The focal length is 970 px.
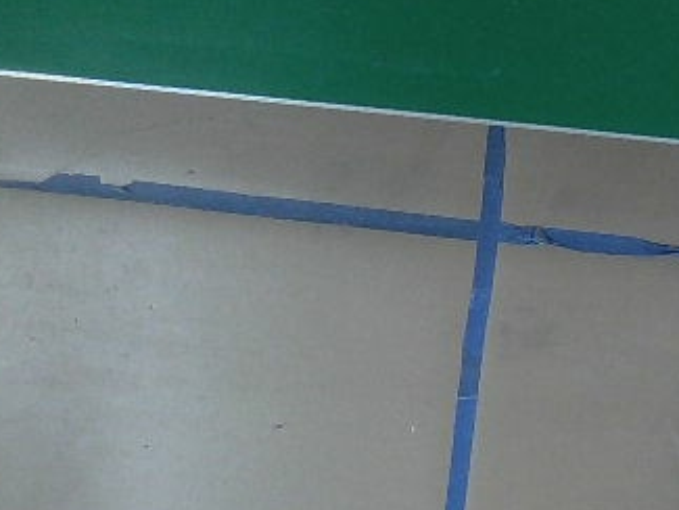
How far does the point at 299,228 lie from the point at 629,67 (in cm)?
18.0

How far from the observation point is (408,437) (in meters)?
0.491

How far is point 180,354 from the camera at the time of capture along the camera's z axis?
501 mm

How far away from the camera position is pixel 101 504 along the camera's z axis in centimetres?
51.2

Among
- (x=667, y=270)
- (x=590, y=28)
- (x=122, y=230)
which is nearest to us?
(x=590, y=28)

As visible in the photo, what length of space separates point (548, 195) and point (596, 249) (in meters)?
0.036

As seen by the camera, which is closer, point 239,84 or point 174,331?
point 239,84

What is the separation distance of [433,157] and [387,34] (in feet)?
0.293

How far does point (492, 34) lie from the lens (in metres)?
0.399

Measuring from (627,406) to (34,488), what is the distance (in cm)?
30.6

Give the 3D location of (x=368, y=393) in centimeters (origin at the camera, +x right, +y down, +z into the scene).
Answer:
(1.5, 7.0, 49.2)

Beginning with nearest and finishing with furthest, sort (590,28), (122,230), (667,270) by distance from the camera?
(590,28) → (667,270) → (122,230)

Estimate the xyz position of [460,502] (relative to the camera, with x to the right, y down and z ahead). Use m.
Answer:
(0.062, 0.128, 0.490)

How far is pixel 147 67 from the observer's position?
0.416 m

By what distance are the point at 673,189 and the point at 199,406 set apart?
261mm

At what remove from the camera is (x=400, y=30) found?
403mm

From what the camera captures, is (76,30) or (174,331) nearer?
(76,30)

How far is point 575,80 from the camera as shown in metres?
0.395

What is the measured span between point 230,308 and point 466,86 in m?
0.172

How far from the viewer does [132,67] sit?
1.367 feet

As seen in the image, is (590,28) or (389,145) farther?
(389,145)

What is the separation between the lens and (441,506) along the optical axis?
1.614ft

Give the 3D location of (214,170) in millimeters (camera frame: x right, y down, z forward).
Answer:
(-60, -41, 491)
